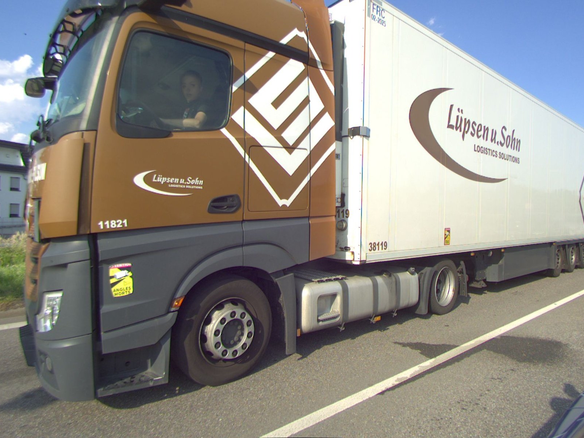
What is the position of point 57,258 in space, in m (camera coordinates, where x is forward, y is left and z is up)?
(2.46, 1.56, -0.25)

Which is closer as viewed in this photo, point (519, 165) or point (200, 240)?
point (200, 240)

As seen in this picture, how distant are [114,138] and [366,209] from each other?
107 inches

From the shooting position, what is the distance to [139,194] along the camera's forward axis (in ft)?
8.92

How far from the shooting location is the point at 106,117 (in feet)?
8.44

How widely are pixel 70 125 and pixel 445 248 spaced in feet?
15.9

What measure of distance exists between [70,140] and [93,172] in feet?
0.77

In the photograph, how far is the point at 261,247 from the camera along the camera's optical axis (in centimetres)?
334

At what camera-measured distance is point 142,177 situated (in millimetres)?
2719

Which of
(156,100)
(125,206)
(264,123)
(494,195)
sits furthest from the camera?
(494,195)

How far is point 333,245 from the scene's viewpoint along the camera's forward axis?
154 inches

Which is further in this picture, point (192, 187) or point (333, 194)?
point (333, 194)

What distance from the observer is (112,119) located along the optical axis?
103 inches

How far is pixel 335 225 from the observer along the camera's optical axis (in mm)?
4324

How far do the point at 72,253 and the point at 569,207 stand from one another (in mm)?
10912

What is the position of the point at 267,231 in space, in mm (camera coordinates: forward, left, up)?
(3364, 222, -112)

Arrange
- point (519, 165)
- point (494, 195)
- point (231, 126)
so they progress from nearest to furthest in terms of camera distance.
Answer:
point (231, 126) < point (494, 195) < point (519, 165)

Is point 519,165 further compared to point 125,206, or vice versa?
point 519,165

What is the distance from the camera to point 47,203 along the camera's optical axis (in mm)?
2469

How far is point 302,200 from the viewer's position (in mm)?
3665

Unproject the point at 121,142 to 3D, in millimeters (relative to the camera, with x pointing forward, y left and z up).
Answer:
(2630, 1223, 529)

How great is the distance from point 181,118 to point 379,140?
2.36 meters

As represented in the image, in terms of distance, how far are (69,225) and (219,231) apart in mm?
1060
